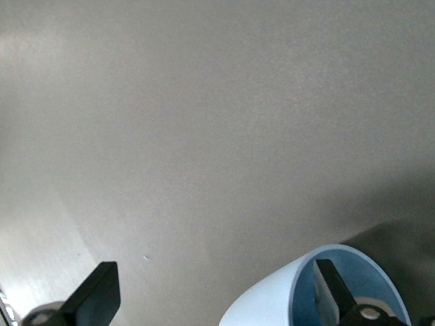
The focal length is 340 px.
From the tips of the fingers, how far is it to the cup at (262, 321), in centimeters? 2.9
